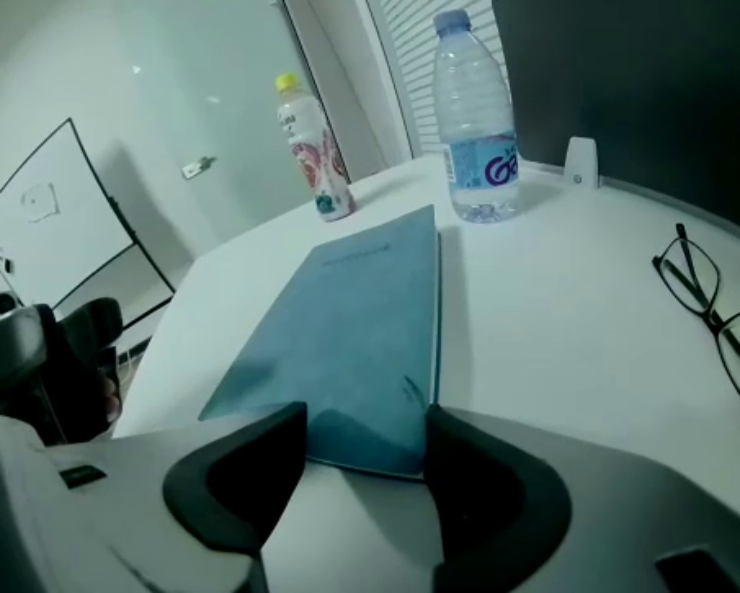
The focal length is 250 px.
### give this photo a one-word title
desktop

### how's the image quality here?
it's a bit soft and hazy, with a cool greenish tint.

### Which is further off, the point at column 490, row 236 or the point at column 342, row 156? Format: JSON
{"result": "point at column 342, row 156"}

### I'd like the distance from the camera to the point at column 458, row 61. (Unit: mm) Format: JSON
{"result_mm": 145}

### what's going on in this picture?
a gripper is reaching toward a blue-green notebook on a white table, with two plastic bottles and a pair of glasses nearby.

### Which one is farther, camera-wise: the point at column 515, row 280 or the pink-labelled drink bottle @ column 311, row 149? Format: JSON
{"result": "pink-labelled drink bottle @ column 311, row 149"}

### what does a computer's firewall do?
filters network traffic

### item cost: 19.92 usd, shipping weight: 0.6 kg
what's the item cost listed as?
the item cost is listed as 19.92 usd.

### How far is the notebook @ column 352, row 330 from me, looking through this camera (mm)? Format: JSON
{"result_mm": 129}

